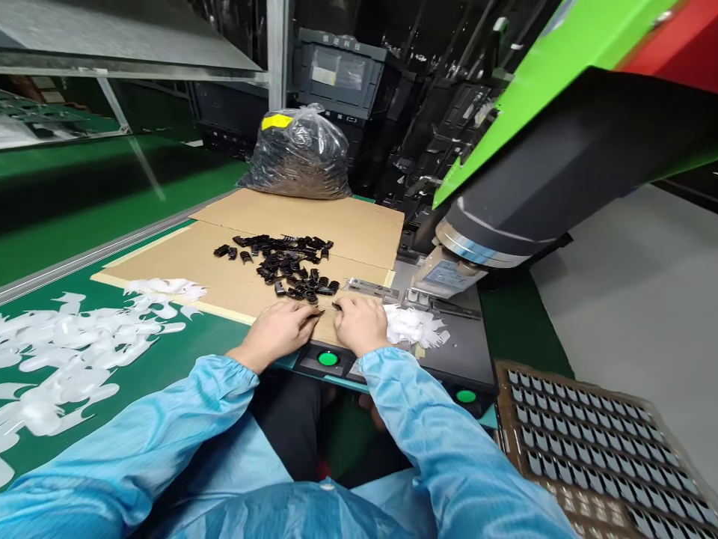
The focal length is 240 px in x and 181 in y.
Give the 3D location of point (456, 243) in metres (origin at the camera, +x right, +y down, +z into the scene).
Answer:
(0.146, -0.052, 0.355)

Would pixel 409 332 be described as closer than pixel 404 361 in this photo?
No

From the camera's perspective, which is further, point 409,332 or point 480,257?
point 409,332

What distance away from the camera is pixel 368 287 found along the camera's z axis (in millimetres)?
583

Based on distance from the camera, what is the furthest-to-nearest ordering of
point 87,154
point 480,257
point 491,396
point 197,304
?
1. point 87,154
2. point 491,396
3. point 197,304
4. point 480,257

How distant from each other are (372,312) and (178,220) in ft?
1.98

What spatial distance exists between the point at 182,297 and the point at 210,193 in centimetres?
128.3

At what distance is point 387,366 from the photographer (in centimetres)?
36.0

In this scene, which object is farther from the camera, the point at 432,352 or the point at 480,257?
the point at 432,352

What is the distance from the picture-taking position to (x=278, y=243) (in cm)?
60.9

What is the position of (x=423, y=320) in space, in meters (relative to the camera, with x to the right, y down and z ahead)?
(0.148, 0.157, 0.549)

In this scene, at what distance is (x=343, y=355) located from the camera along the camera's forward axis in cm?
49.8

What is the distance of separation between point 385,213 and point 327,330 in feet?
2.23

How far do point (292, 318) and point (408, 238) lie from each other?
54.9cm

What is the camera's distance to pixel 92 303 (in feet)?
1.37

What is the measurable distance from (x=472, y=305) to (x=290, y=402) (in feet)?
1.80

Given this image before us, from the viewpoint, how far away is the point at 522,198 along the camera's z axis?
0.843 ft

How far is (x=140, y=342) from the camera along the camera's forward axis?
1.268 ft

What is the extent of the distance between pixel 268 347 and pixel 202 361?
0.09 m

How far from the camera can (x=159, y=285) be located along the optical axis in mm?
466

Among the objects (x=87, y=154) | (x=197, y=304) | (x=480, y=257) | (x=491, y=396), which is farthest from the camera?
(x=87, y=154)

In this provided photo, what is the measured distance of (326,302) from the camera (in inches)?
20.58

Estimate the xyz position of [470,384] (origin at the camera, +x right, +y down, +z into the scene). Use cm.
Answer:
(22.9, 31.3, 49.3)
